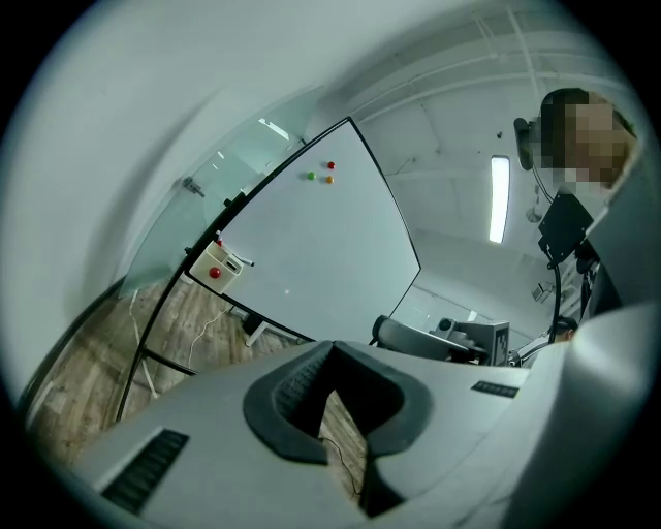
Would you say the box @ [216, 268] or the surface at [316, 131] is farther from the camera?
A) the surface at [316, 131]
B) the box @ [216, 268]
A
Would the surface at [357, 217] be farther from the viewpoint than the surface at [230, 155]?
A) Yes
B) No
B
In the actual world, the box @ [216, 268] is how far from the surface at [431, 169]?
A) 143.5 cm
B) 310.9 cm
B
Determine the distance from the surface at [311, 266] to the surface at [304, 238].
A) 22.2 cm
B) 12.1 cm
B
